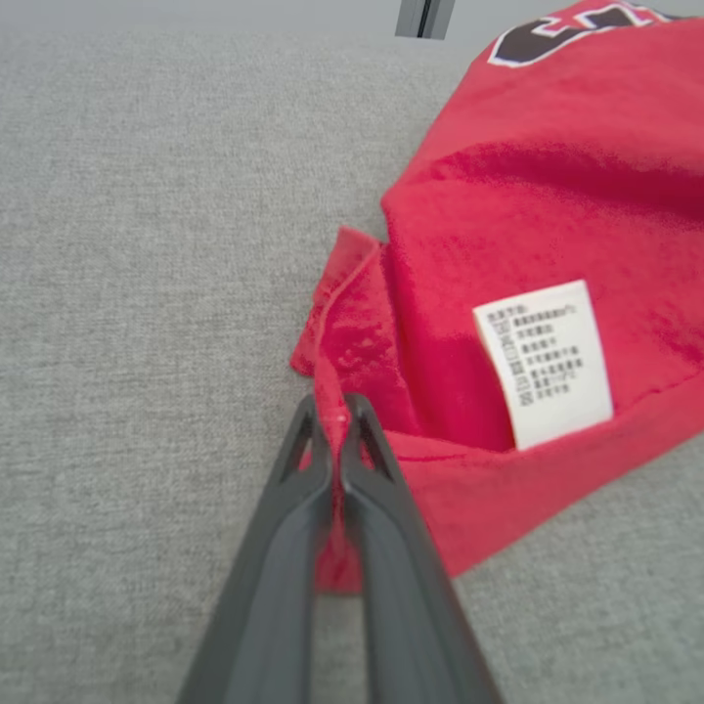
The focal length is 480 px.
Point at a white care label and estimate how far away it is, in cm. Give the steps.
Pixel: (547, 365)
Opposite edges: (528, 293), (572, 432)
Apparent span = sqrt((572 - 528)^2 + (432 - 293)^2) = 146 px
Physical span: about 3.4 cm
Depth = focal length * physical span / apparent span = 480 * 3.4 / 146 = 11.2 cm
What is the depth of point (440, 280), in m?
0.12
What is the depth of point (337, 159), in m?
0.19
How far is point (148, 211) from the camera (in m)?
0.16
